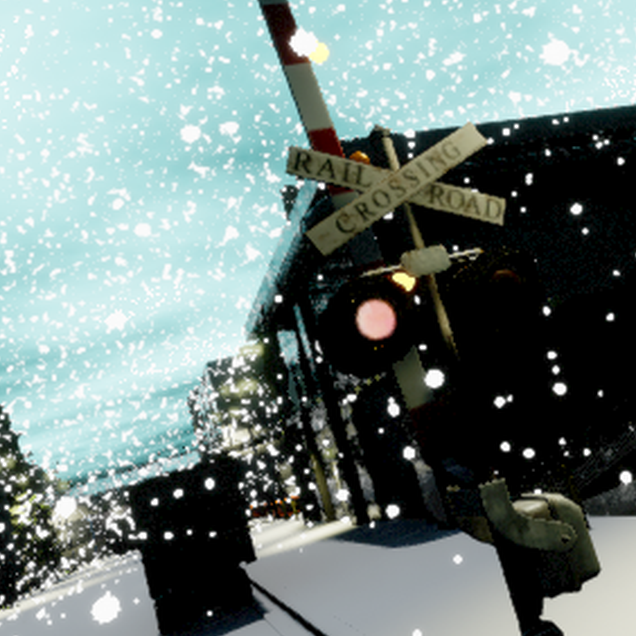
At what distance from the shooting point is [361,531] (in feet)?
84.0

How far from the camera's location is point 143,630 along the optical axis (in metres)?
22.4

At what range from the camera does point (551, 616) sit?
8.42 m

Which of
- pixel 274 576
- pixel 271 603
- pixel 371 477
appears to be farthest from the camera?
pixel 371 477

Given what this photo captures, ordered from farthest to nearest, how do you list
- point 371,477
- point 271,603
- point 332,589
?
point 371,477
point 271,603
point 332,589

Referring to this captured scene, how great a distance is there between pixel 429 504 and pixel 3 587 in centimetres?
5214

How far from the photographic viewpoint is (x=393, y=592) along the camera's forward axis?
1332 centimetres

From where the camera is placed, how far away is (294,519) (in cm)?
4545

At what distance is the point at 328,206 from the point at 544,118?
764 cm

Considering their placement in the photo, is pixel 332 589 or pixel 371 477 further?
pixel 371 477

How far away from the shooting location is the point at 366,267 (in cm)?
612

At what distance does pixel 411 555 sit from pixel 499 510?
11.8 m

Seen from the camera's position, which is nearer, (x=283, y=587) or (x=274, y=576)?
(x=283, y=587)

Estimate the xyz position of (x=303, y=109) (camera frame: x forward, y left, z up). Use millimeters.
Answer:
(6366, 77, 1834)

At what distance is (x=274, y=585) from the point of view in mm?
19687

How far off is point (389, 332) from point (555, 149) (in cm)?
1707

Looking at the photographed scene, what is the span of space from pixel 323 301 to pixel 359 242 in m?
21.4

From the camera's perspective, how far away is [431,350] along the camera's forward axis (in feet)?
62.6

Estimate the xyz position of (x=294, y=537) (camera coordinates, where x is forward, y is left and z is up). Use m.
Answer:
(32.48, 0.60, -9.27)

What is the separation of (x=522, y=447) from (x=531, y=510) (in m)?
14.7

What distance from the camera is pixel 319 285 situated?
90.8ft

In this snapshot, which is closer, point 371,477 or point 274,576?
point 274,576

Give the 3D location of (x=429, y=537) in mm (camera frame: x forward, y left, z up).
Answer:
(18341, -2956, -5478)
